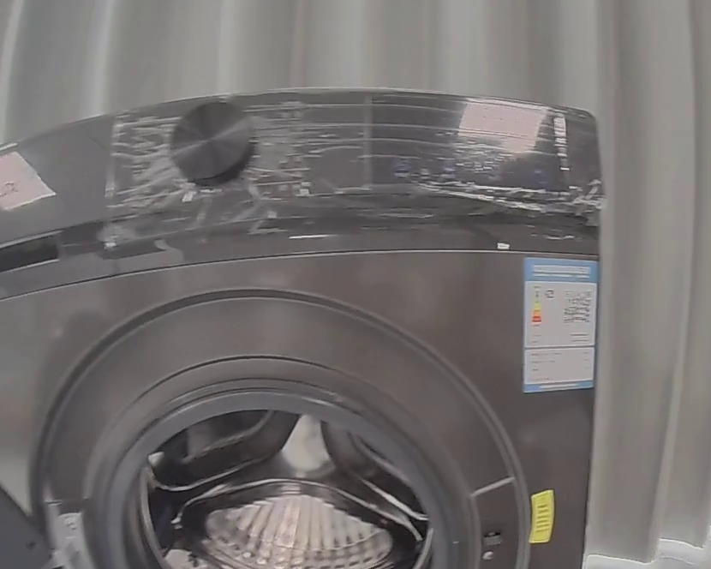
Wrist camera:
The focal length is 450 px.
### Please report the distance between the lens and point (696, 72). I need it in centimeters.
78.8 cm

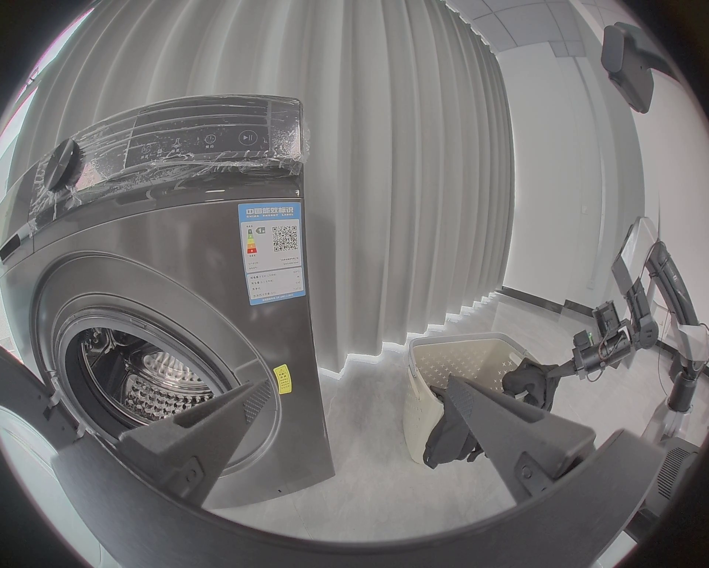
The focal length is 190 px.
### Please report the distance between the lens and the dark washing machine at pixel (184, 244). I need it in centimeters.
15.1 cm

